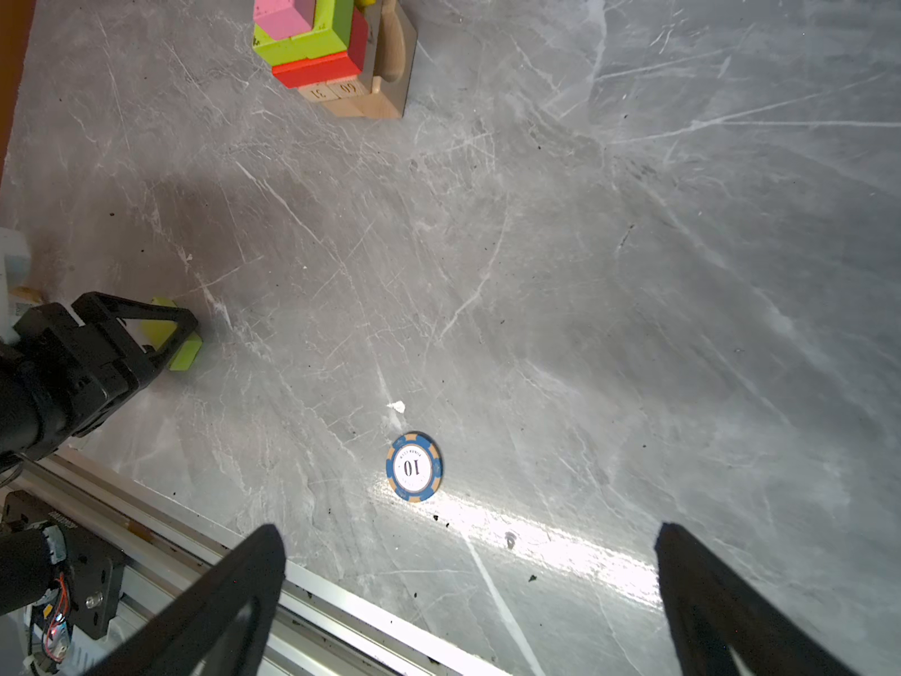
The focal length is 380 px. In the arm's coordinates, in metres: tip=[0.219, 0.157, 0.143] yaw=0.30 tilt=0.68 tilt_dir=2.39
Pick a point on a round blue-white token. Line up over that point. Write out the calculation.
Round blue-white token: at (415, 466)
Going straight down, the gripper lands at: (552, 447)
Offset right in the image: about -0.086 m
Offset up in the image: about -0.015 m
Image right, in the arm's axes = (cos(yaw), sin(yaw)) = (cos(0.30), sin(0.30)) = (0.955, 0.296)
Image up, in the arm's axes = (-sin(yaw), cos(yaw)) = (-0.296, 0.955)
Move = offset right * image right + offset up * image up = -0.086 * (0.955, 0.296) + (-0.015) * (-0.296, 0.955) = (-0.078, -0.040) m
New position = tip + move = (0.219, 0.157) + (-0.078, -0.040) = (0.141, 0.117) m
Distance to move = sqrt((-0.078)^2 + (-0.040)^2) = 0.088 m
Already lined up (within 0.02 m)? 0.088 >= 0.02, so no
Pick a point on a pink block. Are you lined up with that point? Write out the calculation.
Pink block: at (295, 24)
Going straight down, the gripper lands at: (552, 447)
Offset right in the image: about -0.117 m
Offset up in the image: about 0.215 m
Image right, in the arm's axes = (cos(yaw), sin(yaw)) = (cos(0.30), sin(0.30)) = (0.955, 0.296)
Image up, in the arm's axes = (-sin(yaw), cos(yaw)) = (-0.296, 0.955)
Move = offset right * image right + offset up * image up = -0.117 * (0.955, 0.296) + 0.215 * (-0.296, 0.955) = (-0.175, 0.171) m
New position = tip + move = (0.219, 0.157) + (-0.175, 0.171) = (0.044, 0.328) m
Distance to move = sqrt((-0.175)^2 + 0.171^2) = 0.245 m
Lined up (within 0.02 m)? 0.245 >= 0.02, so no
